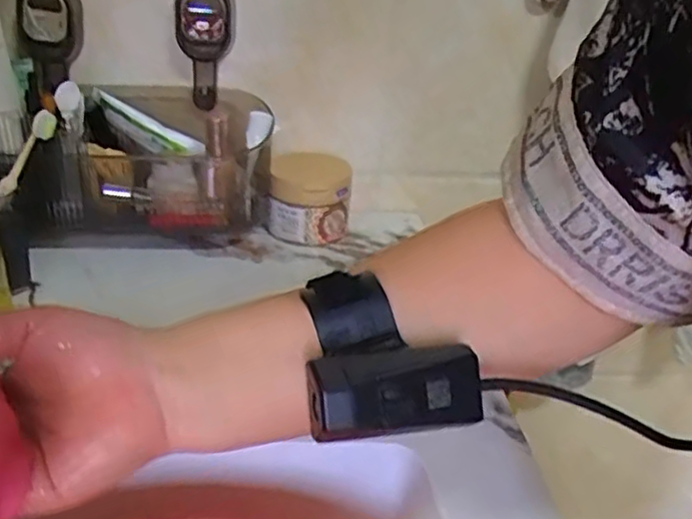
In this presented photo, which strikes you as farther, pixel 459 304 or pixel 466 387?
pixel 459 304

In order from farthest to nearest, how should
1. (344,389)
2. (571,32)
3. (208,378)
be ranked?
1. (571,32)
2. (208,378)
3. (344,389)

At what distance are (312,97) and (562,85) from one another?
504mm

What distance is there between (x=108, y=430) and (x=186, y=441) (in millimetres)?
34

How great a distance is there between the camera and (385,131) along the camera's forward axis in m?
0.809

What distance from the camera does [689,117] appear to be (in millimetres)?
231

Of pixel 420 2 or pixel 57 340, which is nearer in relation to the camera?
pixel 57 340

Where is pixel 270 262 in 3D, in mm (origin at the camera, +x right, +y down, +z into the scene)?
(-83, 3, 732)

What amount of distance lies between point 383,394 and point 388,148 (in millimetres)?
587

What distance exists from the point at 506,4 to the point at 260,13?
10.45 inches

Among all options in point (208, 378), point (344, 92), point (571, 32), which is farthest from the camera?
point (344, 92)

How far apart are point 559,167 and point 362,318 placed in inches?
4.21

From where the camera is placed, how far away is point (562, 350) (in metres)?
0.324

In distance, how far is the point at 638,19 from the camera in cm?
25.4

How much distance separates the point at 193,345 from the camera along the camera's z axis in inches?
11.74

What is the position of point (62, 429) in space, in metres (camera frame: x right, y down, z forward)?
(-0.122, 0.073, 0.281)

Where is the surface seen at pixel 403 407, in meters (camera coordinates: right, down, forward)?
(0.022, 0.057, 0.266)

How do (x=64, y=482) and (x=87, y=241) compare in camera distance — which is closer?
(x=64, y=482)

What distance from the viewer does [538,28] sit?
2.452ft

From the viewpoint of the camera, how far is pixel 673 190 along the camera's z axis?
255mm

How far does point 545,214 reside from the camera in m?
0.303

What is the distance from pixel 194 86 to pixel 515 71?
36.2cm

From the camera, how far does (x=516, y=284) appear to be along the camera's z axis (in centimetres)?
31.9
